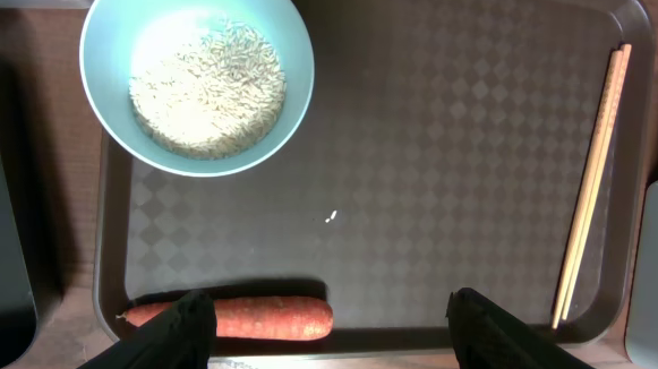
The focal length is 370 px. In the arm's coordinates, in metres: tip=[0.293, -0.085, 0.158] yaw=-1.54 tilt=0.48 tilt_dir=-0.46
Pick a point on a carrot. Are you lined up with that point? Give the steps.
Carrot: pixel (284, 318)
Going straight down, the gripper lands at: (269, 218)
Offset right in the image ≈ 0.007 m
Offset up in the image ≈ -0.062 m
Image right, in the arm's axes = (cos(yaw), sin(yaw)) = (cos(-1.54), sin(-1.54)) = (0.031, -1.000)
Image up, in the arm's axes = (-sin(yaw), cos(yaw)) = (1.000, 0.031)
Move = offset right × image right + offset up × image up = 0.007 × (0.031, -1.000) + (-0.062) × (1.000, 0.031) = (-0.062, -0.009) m
New position = tip + move = (0.293, -0.085) + (-0.062, -0.009) = (0.231, -0.094) m
Distance to move = √((-0.062)² + (-0.009)²) = 0.063 m
Lined up (within 0.02 m)? 0.063 ≥ 0.02, so no
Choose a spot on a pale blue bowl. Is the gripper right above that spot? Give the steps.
Pale blue bowl: pixel (151, 7)
Going straight down, the gripper lands at: (269, 218)
Offset right in the image ≈ -0.071 m
Offset up in the image ≈ 0.127 m
Image right, in the arm's axes = (cos(yaw), sin(yaw)) = (cos(-1.54), sin(-1.54)) = (0.031, -1.000)
Image up, in the arm's axes = (-sin(yaw), cos(yaw)) = (1.000, 0.031)
Move = offset right × image right + offset up × image up = -0.071 × (0.031, -1.000) + 0.127 × (1.000, 0.031) = (0.125, 0.075) m
New position = tip + move = (0.293, -0.085) + (0.125, 0.075) = (0.418, -0.010) m
Distance to move = √(0.125² + 0.075²) = 0.146 m
Lined up (within 0.02 m)? 0.146 ≥ 0.02, so no
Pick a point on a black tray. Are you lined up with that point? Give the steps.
Black tray: pixel (435, 149)
Going straight down, the gripper lands at: (269, 218)
Offset right in the image ≈ 0.124 m
Offset up in the image ≈ 0.049 m
Image right, in the arm's axes = (cos(yaw), sin(yaw)) = (cos(-1.54), sin(-1.54)) = (0.031, -1.000)
Image up, in the arm's axes = (-sin(yaw), cos(yaw)) = (1.000, 0.031)
Move = offset right × image right + offset up × image up = 0.124 × (0.031, -1.000) + 0.049 × (1.000, 0.031) = (0.053, -0.122) m
New position = tip + move = (0.293, -0.085) + (0.053, -0.122) = (0.346, -0.207) m
Distance to move = √(0.053² + (-0.122)²) = 0.133 m
Lined up (within 0.02 m)? 0.133 ≥ 0.02, so no
